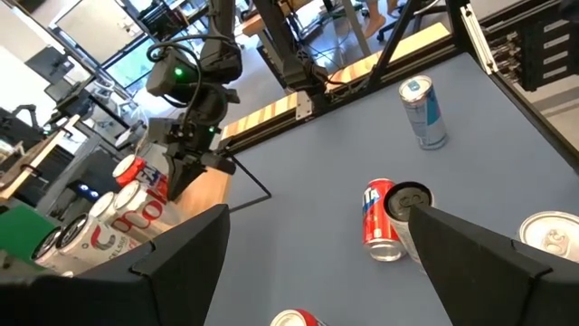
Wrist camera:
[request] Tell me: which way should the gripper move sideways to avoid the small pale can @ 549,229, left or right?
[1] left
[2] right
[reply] 1
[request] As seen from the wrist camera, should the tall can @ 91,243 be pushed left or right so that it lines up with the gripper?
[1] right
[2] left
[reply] 1
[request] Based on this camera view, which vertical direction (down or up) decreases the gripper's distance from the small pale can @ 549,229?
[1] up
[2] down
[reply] 2
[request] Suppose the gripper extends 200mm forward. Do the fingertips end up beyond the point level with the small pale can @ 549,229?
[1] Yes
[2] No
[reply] 1
